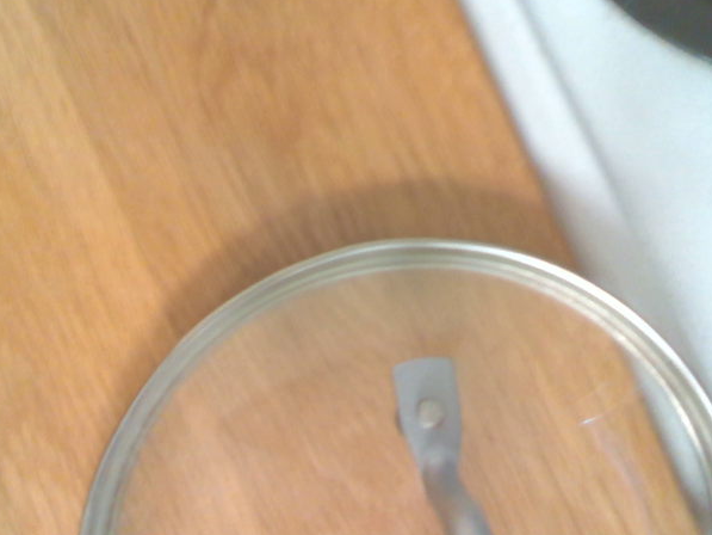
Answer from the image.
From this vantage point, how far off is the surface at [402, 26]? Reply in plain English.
0.20m or so.
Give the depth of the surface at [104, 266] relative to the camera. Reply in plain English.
I'd say 0.19m.
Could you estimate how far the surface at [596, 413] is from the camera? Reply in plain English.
That's 0.20m.
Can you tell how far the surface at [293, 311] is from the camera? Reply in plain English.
0.19m.
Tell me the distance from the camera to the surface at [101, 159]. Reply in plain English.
The surface at [101, 159] sits about 0.19m away.
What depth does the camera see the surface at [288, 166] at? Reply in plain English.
About 0.20m.
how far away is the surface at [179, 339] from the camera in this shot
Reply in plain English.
Roughly 0.19m from the viewpoint.
